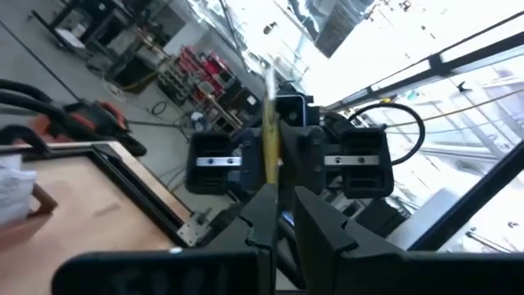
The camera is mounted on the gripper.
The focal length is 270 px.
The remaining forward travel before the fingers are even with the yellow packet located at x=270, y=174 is 2.2 inches.
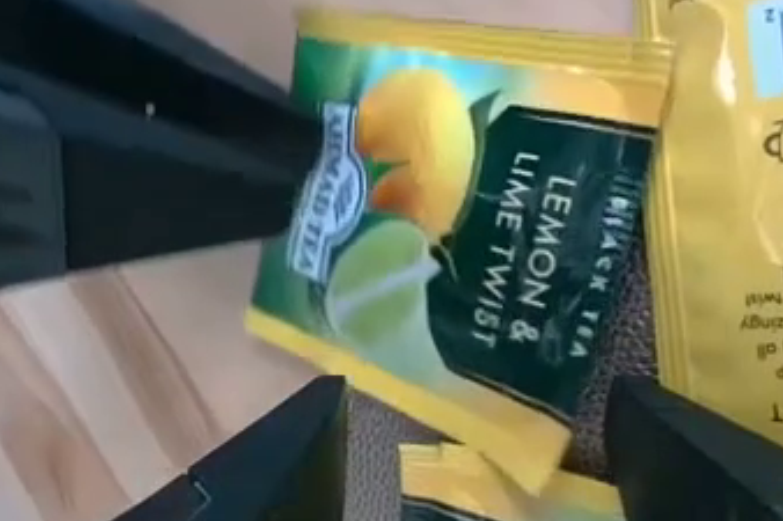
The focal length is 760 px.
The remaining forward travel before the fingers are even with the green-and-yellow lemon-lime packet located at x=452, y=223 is 1.0 inches.
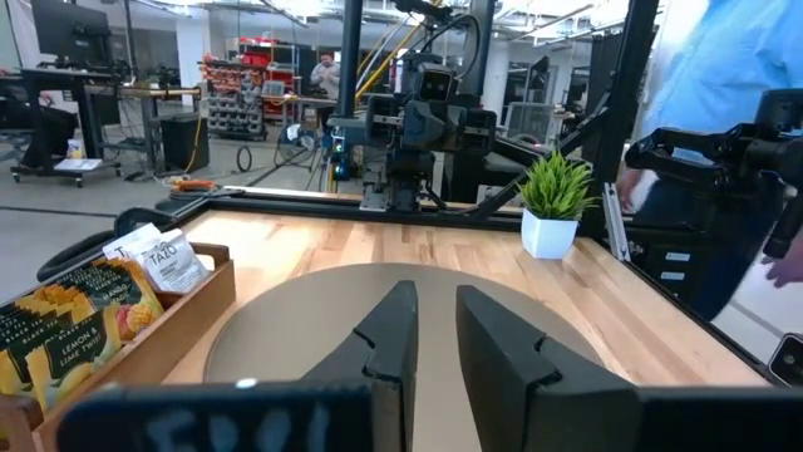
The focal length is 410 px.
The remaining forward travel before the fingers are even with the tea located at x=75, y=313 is 5.9 inches.
